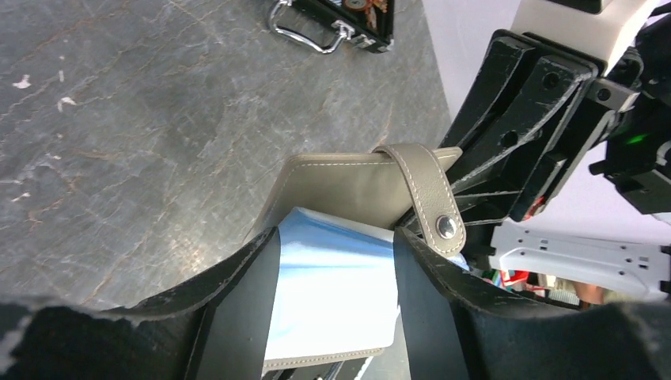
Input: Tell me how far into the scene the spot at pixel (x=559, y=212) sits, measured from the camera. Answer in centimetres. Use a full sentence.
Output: The depth of the spot at pixel (x=559, y=212) is 75.5cm.
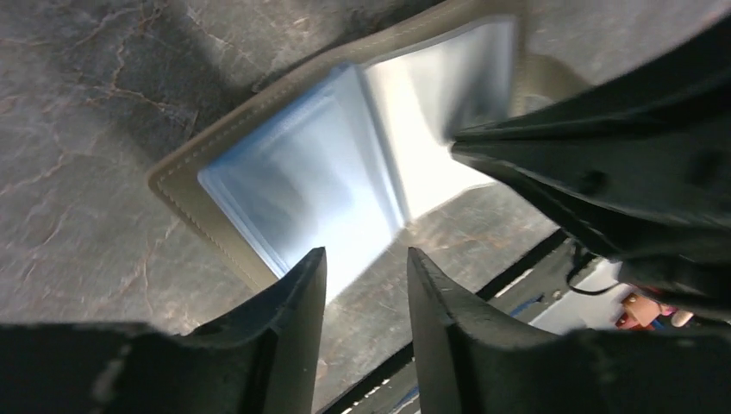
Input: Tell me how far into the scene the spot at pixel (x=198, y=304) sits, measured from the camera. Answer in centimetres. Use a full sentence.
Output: The depth of the spot at pixel (x=198, y=304) is 17.6cm.
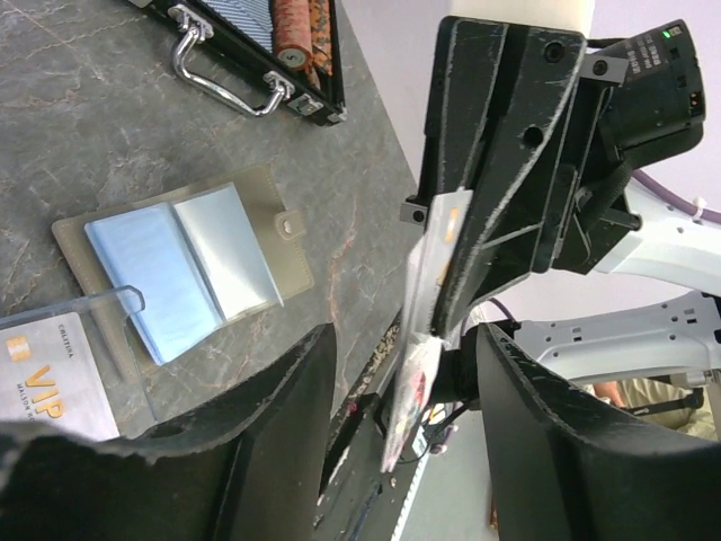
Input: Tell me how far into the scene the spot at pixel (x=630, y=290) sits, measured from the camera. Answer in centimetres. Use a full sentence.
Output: The depth of the spot at pixel (x=630, y=290) is 75.5cm.
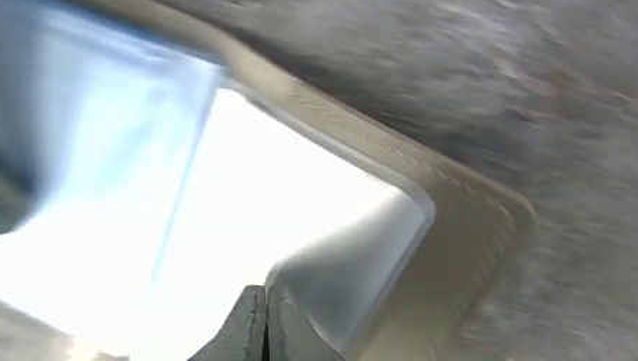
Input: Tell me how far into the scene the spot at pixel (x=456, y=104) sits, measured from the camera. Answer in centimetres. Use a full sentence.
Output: The depth of the spot at pixel (x=456, y=104) is 14.4cm.
